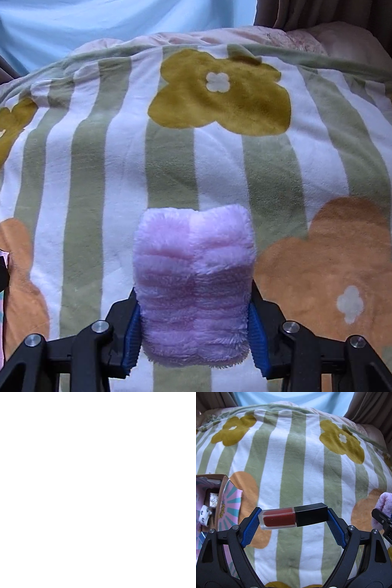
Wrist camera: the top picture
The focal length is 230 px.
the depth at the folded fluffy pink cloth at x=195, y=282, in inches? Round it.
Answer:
The depth of the folded fluffy pink cloth at x=195, y=282 is 3 in.
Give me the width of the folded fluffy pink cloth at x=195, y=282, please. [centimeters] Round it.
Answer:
Edge to edge, the folded fluffy pink cloth at x=195, y=282 spans 5 cm.
